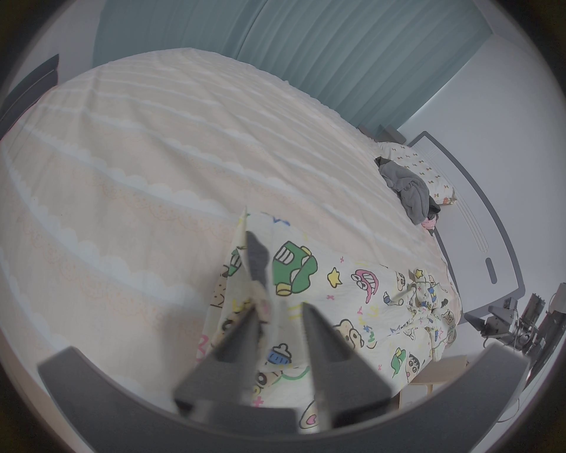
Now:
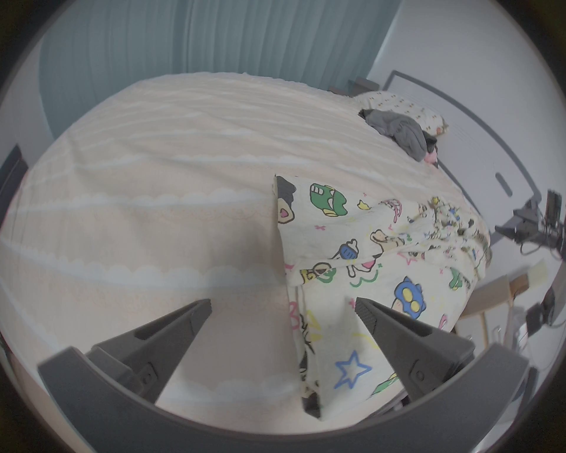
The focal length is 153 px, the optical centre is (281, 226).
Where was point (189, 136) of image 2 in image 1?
[192, 123]
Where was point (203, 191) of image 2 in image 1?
[171, 187]
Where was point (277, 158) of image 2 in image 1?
[265, 177]
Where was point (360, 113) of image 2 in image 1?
[376, 160]
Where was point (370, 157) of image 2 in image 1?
[366, 206]
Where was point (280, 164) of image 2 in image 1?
[264, 184]
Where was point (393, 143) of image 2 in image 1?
[397, 199]
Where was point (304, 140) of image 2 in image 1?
[304, 168]
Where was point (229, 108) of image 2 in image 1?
[247, 109]
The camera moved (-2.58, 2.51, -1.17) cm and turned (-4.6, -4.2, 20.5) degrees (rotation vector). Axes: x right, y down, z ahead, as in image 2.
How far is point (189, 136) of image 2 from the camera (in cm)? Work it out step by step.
In image 1: (192, 123)
Lens distortion: too large to triangulate
Estimated depth ≈ 19.3 cm
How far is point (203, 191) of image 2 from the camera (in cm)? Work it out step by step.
In image 1: (171, 187)
Lens distortion: too large to triangulate
Estimated depth ≈ 14.1 cm
